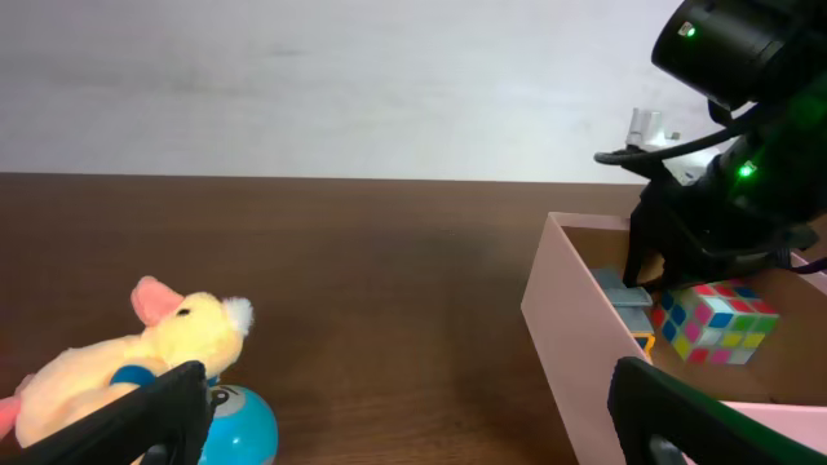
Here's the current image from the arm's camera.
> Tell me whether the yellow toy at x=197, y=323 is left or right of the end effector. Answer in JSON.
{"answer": "left"}
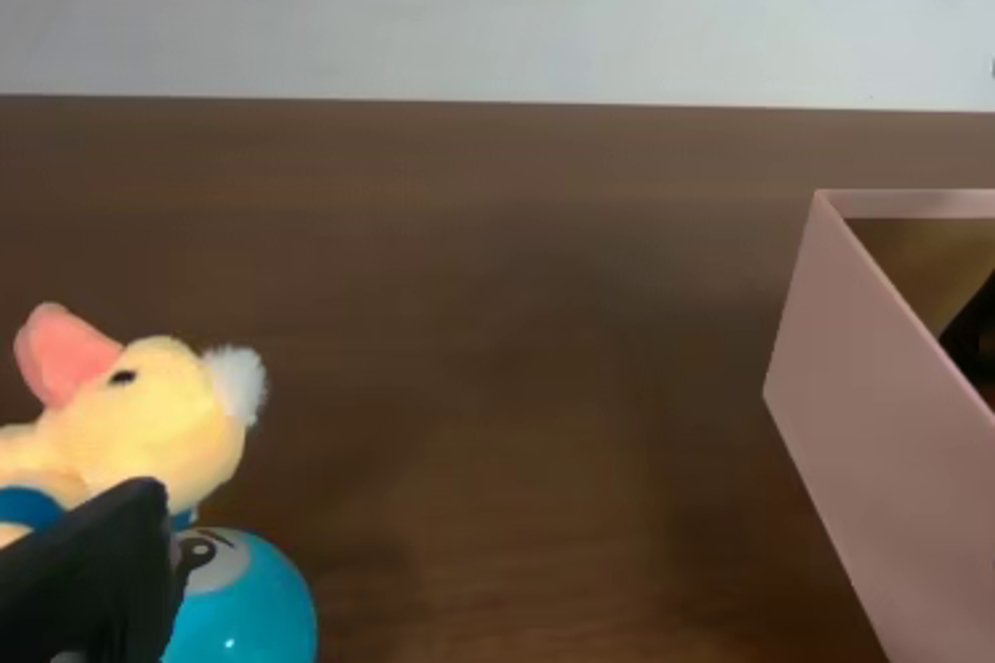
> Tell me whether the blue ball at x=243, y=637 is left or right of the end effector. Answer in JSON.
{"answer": "left"}
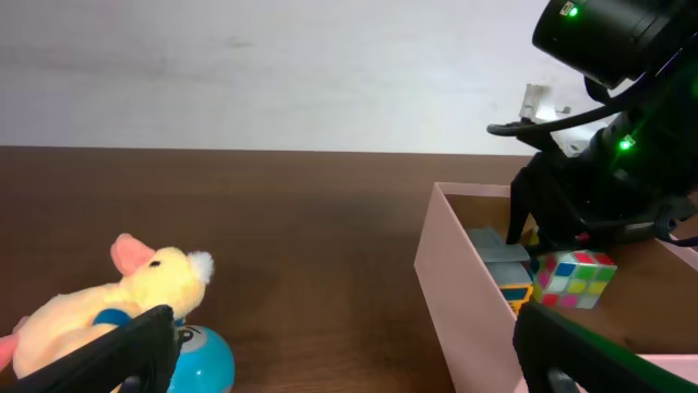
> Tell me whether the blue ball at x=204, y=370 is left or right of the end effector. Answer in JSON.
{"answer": "left"}
